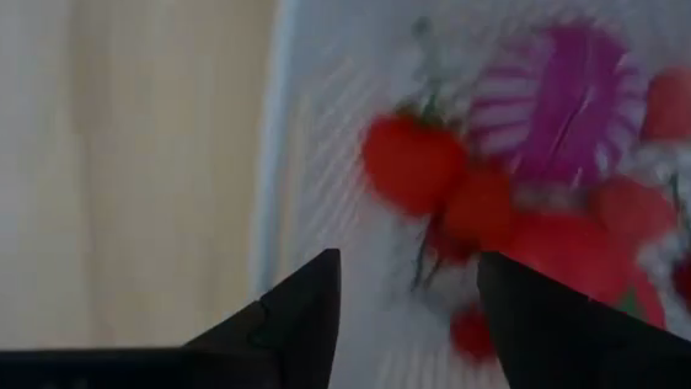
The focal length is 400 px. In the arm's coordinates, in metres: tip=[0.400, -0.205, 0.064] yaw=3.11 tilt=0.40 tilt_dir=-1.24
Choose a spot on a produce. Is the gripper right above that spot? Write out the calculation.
Produce: at (519, 223)
Going straight down, the gripper lands at: (420, 249)
Gap right in the picture: about 0.035 m
Gap up in the picture: about 0.012 m
Picture right, in the arm's axes = (cos(yaw), sin(yaw)) = (cos(3.11), sin(3.11)) = (-1.000, 0.032)
Picture up, in the arm's axes = (-sin(yaw), cos(yaw)) = (-0.032, -1.000)
Move = gap right * picture right + gap up * picture up = 0.035 * (-1.000, 0.032) + 0.012 * (-0.032, -1.000) = (-0.035, -0.011) m
Target = tip + move = (0.400, -0.205) + (-0.035, -0.011) = (0.365, -0.216) m
Distance to move = sqrt((-0.035)^2 + (-0.011)^2) = 0.037 m
Lined up (within 0.02 m)? 0.037 >= 0.02, so no
